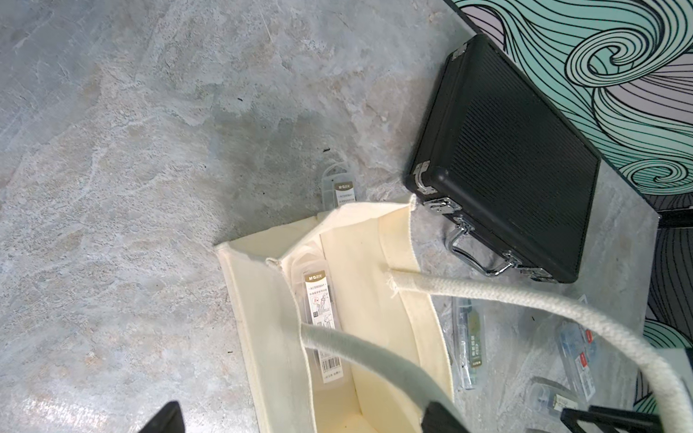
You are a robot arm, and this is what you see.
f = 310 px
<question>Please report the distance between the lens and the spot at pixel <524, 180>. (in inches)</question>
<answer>18.7 in</answer>
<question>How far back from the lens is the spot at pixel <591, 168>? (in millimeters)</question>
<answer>562 mm</answer>
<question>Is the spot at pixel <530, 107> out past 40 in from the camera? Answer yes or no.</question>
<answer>No</answer>
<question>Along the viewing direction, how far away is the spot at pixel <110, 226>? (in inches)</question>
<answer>10.3 in</answer>
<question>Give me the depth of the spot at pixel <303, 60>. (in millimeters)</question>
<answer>385 mm</answer>
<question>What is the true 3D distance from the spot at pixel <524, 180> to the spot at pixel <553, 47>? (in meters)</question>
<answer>0.263 m</answer>
